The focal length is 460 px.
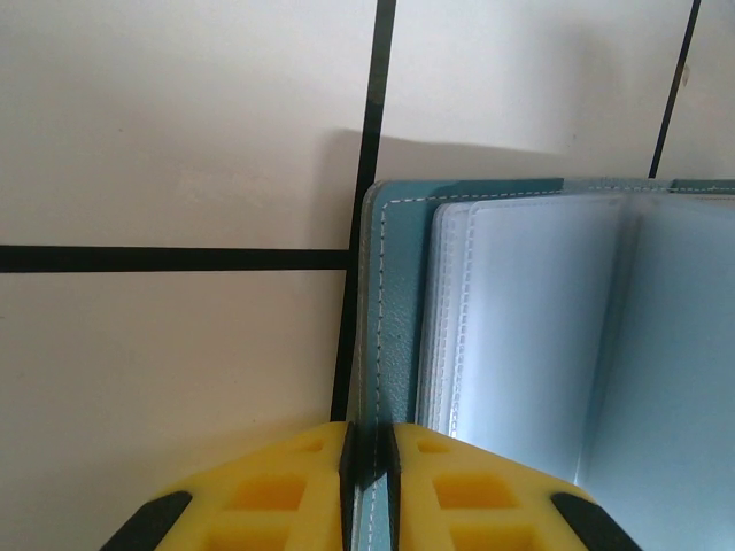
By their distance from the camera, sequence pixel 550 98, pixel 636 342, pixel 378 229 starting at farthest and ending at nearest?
pixel 636 342 > pixel 550 98 > pixel 378 229

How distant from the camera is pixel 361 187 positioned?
8.8cm

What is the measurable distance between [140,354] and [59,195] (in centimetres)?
2.7

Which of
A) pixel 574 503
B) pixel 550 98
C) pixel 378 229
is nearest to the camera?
pixel 574 503

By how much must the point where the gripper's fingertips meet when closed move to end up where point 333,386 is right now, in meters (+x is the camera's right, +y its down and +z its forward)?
(-0.008, -0.011, 0.003)

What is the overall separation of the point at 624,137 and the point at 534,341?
0.06 meters

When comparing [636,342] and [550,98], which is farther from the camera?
[636,342]

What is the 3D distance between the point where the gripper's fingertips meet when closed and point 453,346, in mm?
28

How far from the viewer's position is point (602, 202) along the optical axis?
0.398ft

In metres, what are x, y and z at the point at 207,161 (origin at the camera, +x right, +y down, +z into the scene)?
(-0.025, -0.019, 0.072)

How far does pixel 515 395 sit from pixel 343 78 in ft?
0.29

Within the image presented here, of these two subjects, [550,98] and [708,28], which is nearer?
[550,98]

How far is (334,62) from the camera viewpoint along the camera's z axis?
7.9 cm

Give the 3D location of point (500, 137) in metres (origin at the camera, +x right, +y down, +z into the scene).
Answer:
(0.030, -0.032, 0.102)

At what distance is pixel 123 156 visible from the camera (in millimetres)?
66

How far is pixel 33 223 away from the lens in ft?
0.21

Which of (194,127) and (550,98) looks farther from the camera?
(550,98)

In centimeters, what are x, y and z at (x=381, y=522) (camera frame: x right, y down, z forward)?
(0.4, 5.6, 10.4)

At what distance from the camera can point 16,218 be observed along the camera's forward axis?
0.203 feet

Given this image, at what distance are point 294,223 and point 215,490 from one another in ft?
0.15

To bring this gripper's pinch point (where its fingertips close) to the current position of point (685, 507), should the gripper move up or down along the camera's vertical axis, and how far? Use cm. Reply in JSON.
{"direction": "down", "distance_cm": 2.6}

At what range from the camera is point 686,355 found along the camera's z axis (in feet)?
0.38

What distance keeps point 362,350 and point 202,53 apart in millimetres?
60

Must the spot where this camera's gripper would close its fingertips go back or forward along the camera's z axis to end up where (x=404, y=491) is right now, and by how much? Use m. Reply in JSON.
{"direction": "back", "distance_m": 0.030}

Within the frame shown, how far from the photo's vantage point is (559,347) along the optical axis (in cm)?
12.3

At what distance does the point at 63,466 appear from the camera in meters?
0.07

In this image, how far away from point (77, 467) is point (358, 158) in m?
0.07
